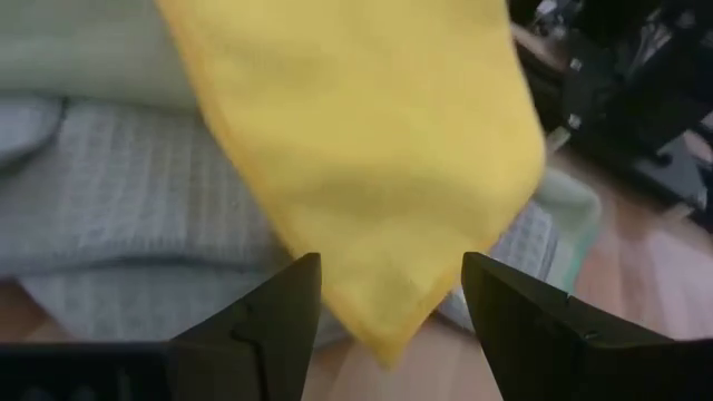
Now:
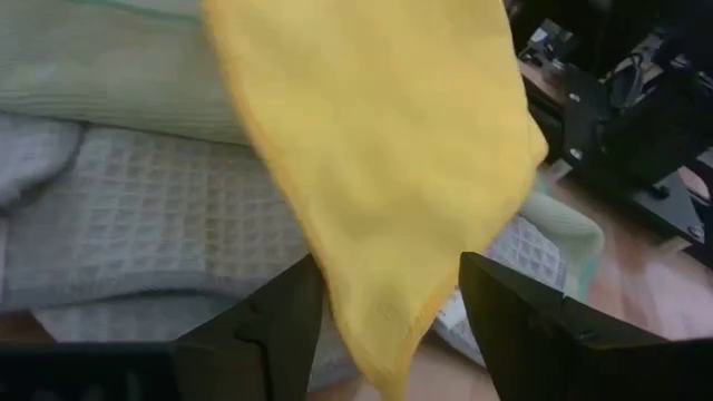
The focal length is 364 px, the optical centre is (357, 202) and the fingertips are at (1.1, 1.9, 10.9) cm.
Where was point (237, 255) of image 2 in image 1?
[219, 223]
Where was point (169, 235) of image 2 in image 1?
[151, 205]
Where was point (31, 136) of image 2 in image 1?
[10, 112]
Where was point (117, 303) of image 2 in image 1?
[100, 270]
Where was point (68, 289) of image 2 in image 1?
[50, 256]
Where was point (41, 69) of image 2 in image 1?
[14, 45]
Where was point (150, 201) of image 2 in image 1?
[132, 173]
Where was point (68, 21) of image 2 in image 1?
out of view
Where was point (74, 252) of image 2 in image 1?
[55, 222]
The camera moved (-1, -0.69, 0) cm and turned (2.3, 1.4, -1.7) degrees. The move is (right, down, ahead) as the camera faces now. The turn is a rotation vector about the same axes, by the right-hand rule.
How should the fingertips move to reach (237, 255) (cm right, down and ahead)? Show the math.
Same point in image 1: (219, 223)
Lens distortion: small
Corrected for the turn = (219, 223) rotated by (-2.3, -1.4, 1.7) degrees = (208, 234)
Disparity in x = 208 - 237 = -29 px
Pixels from centre = 208 - 357 = -149 px
Depth = (focal length × move right - pixels from centre × move ahead) / disparity = (364 × (-1) - (-149) × 0) / (-29) = (-364 - 0) / (-29) = -364 / (-29) = 12.6 cm
Right of the camera = (x - centre x) × depth / focal length = (237 - 357) × 12.6 / 364 = -4.2 cm
Down from the camera = (y - centre y) × depth / focal length = (255 - 202) × 12.6 / 364 = 1.8 cm
From the fingertips = (right, down, depth) - fingertips = (-4.2, 1.8, 12.6) - (1.1, 1.9, 10.9) = (-5.3, -0.1, 1.7) cm
Between the fingers? no
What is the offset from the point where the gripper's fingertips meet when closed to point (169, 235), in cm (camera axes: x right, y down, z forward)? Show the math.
Same point in image 1: (151, 205)
Lens distortion: small
Corrected for the turn = (151, 205) rotated by (-2.3, -1.4, 1.7) degrees = (139, 213)
Disparity in x = 139 - 169 = -30 px
Pixels from centre = 139 - 357 = -218 px
Depth = (focal length × move right - pixels from centre × move ahead) / disparity = (364 × (-1) - (-218) × 0) / (-30) = (-364 - 0) / (-30) = -364 / (-30) = 12.1 cm
Right of the camera = (x - centre x) × depth / focal length = (169 - 357) × 12.1 / 364 = -6.2 cm
Down from the camera = (y - centre y) × depth / focal length = (235 - 202) × 12.1 / 364 = 1.1 cm
From the fingertips = (right, down, depth) - fingertips = (-6.2, 1.1, 12.1) - (1.1, 1.9, 10.9) = (-7.3, -0.8, 1.2) cm
Between the fingers? no
